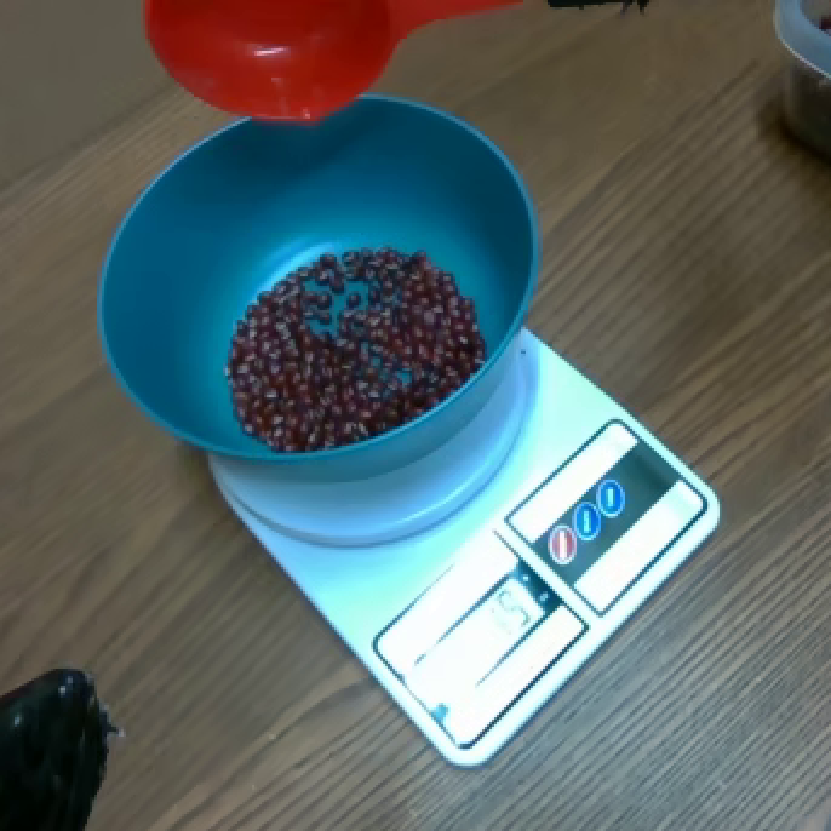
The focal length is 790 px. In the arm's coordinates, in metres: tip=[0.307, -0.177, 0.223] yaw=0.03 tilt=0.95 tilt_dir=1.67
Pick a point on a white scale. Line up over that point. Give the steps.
White scale: pixel (476, 560)
Where the gripper would land: (541, 811)
Offset right in the image ≈ -0.023 m
Offset up in the image ≈ 0.092 m
Image right, in the arm's axes = (cos(yaw), sin(yaw)) = (cos(0.03), sin(0.03)) = (1.000, 0.030)
Image up, in the arm's axes = (-sin(yaw), cos(yaw)) = (-0.030, 1.000)
Move = offset right * image right + offset up * image up = -0.023 * (1.000, 0.030) + 0.092 * (-0.030, 1.000) = (-0.026, 0.091) m
New position = tip + move = (0.307, -0.177) + (-0.026, 0.091) = (0.281, -0.086) m
Distance to move = sqrt((-0.026)^2 + 0.091^2) = 0.095 m
Lined up to begin with (within 0.02 m)? 0.095 >= 0.02, so no
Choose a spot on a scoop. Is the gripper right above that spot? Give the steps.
Scoop: pixel (277, 59)
Where the gripper would land: (541, 811)
Offset right in the image ≈ -0.063 m
Offset up in the image ≈ 0.180 m
Image right, in the arm's axes = (cos(yaw), sin(yaw)) = (cos(0.03), sin(0.03)) = (1.000, 0.030)
Image up, in the arm's axes = (-sin(yaw), cos(yaw)) = (-0.030, 1.000)
Move = offset right * image right + offset up * image up = -0.063 * (1.000, 0.030) + 0.180 * (-0.030, 1.000) = (-0.068, 0.178) m
New position = tip + move = (0.307, -0.177) + (-0.068, 0.178) = (0.239, 0.001) m
Distance to move = sqrt((-0.068)^2 + 0.178^2) = 0.191 m
Lined up (within 0.02 m)? 0.191 >= 0.02, so no
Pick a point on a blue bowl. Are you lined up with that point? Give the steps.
Blue bowl: pixel (379, 178)
Where the gripper would land: (541, 811)
Offset right in the image ≈ -0.064 m
Offset up in the image ≈ 0.256 m
Image right, in the arm's axes = (cos(yaw), sin(yaw)) = (cos(0.03), sin(0.03)) = (1.000, 0.030)
Image up, in the arm's axes = (-sin(yaw), cos(yaw)) = (-0.030, 1.000)
Move = offset right * image right + offset up * image up = -0.064 * (1.000, 0.030) + 0.256 * (-0.030, 1.000) = (-0.072, 0.254) m
New position = tip + move = (0.307, -0.177) + (-0.072, 0.254) = (0.235, 0.077) m
Distance to move = sqrt((-0.072)^2 + 0.254^2) = 0.264 m
Lined up (within 0.02 m)? 0.264 >= 0.02, so no
